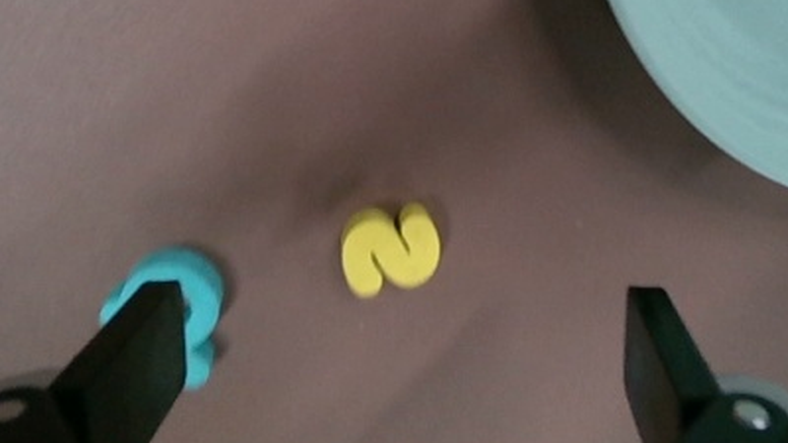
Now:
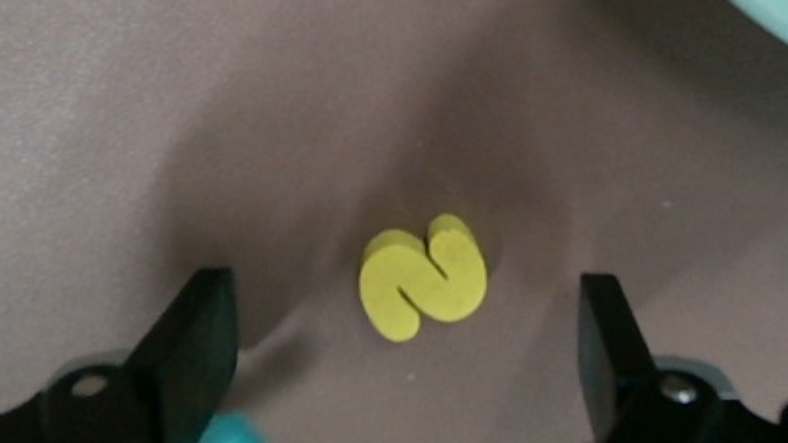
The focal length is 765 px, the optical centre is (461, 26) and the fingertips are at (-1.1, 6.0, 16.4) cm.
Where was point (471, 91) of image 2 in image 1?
[444, 104]
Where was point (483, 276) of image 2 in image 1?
[437, 255]
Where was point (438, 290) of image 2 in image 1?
[401, 260]
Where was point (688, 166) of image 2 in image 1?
[599, 196]
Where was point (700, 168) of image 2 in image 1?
[607, 199]
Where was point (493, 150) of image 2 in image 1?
[458, 158]
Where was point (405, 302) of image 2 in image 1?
[374, 265]
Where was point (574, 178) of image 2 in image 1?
[513, 190]
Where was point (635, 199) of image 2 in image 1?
[556, 215]
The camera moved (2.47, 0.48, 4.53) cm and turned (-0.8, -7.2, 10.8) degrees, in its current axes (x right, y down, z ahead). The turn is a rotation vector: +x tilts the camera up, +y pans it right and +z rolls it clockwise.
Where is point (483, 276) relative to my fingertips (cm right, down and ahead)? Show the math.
Same point in image 1: (437, 255)
Lens distortion: small
Corrected for the turn = (437, 255) rotated by (0.8, 7.2, -10.8) degrees = (575, 236)
Parallax in x = 575 - 483 = 92 px
Pixels from centre = 575 - 461 = 114 px
Depth = (focal length × move right - pixels from centre × move ahead) / parallax = (765 × 2.47 - 114 × 4.53) / 92 = (1889.55 - 516.42) / 92 = 1373.13 / 92 = 14.9 cm
Right of the camera = (x - centre x) × depth / focal length = (483 - 461) × 14.9 / 765 = 0.4 cm
Down from the camera = (y - centre y) × depth / focal length = (276 - 26) × 14.9 / 765 = 4.9 cm
Offset = (right, down, depth) - fingertips = (0.4, 4.9, 14.9) - (-1.1, 6.0, 16.4) = (1.5, -1.1, -1.5) cm
Is that point where the fingertips would close? maybe
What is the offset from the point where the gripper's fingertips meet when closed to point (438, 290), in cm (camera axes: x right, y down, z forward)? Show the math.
Same point in image 1: (401, 260)
Lens distortion: small
Corrected for the turn = (401, 260) rotated by (0.8, 7.2, -10.8) degrees = (541, 247)
Parallax in x = 541 - 438 = 103 px
Pixels from centre = 541 - 461 = 80 px
Depth = (focal length × move right - pixels from centre × move ahead) / parallax = (765 × 2.47 - 80 × 4.53) / 103 = (1889.55 - 362.4) / 103 = 1527.15 / 103 = 14.8 cm
Right of the camera = (x - centre x) × depth / focal length = (438 - 461) × 14.8 / 765 = -0.4 cm
Down from the camera = (y - centre y) × depth / focal length = (290 - 26) × 14.8 / 765 = 5.1 cm
Offset = (right, down, depth) - fingertips = (-0.4, 5.1, 14.8) - (-1.1, 6.0, 16.4) = (0.7, -0.9, -1.6) cm
Is that point where the fingertips would close? yes
